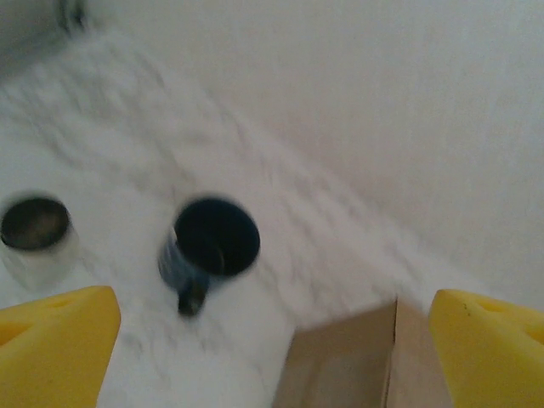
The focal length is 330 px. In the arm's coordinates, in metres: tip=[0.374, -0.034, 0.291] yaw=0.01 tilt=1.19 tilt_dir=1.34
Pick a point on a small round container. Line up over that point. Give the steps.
Small round container: at (36, 228)
Going straight down, the gripper lands at: (116, 387)
Gap right in the picture ~ -0.092 m
Gap up in the picture ~ 0.085 m
Picture right, in the arm's axes = (cos(yaw), sin(yaw)) = (cos(0.01), sin(0.01)) = (1.000, 0.010)
Picture up, in the arm's axes = (-sin(yaw), cos(yaw)) = (-0.010, 1.000)
Move = gap right * picture right + gap up * picture up = -0.092 * (1.000, 0.010) + 0.085 * (-0.010, 1.000) = (-0.093, 0.084) m
Target = tip + move = (0.374, -0.034) + (-0.093, 0.084) = (0.281, 0.050) m
Length of the move = sqrt((-0.093)**2 + 0.084**2) = 0.125 m
Lined up before the move (within 0.02 m)? 0.125 >= 0.02, so no
